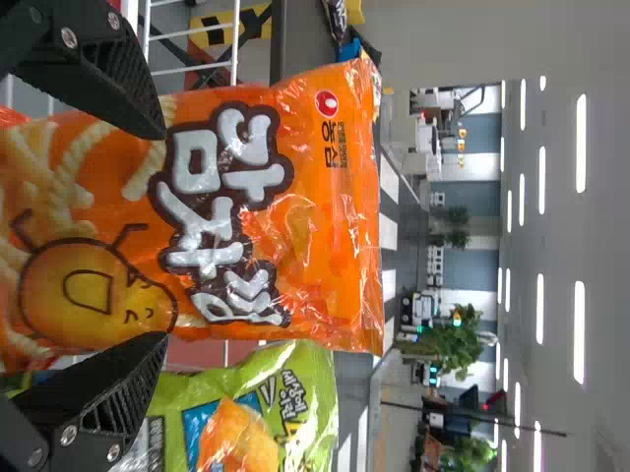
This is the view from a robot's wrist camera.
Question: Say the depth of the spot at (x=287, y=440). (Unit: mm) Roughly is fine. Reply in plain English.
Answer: Somewhere near 223 millimeters.

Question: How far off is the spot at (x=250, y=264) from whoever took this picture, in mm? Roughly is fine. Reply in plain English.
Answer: About 199 millimeters from the camera.

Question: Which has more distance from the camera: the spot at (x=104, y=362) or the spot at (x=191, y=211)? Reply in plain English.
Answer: It would be the spot at (x=191, y=211).

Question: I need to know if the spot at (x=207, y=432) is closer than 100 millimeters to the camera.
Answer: no

